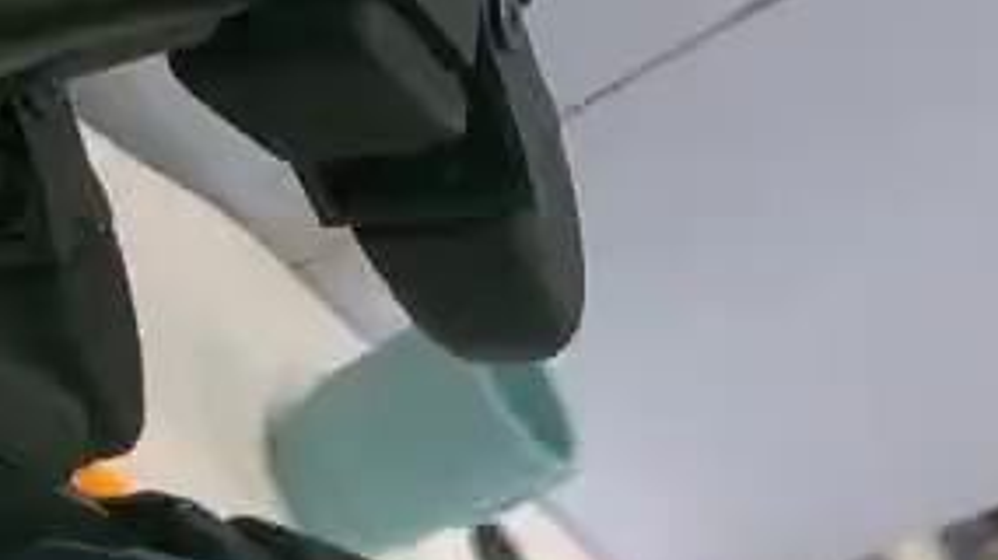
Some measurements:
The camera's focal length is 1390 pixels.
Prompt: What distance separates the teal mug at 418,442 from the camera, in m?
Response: About 0.547 m.

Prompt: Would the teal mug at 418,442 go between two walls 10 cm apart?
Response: Yes.

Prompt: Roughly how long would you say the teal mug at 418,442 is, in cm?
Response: About 12.5 cm.

